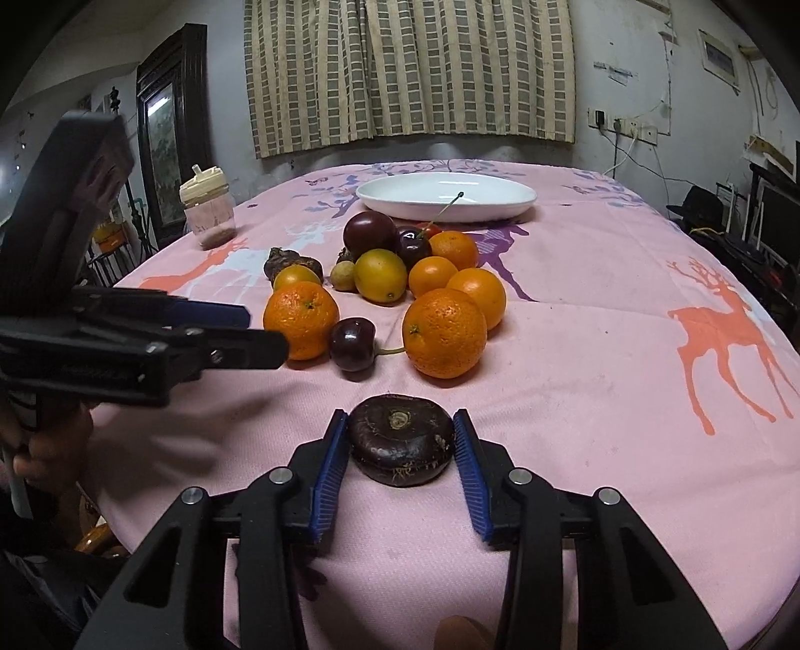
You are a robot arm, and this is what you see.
Find the depth of the pink cloth at (581,384). A rough figure will do.
14 cm.
the dark fruit at (401,436), width
A rough figure will do.
About 4 cm.
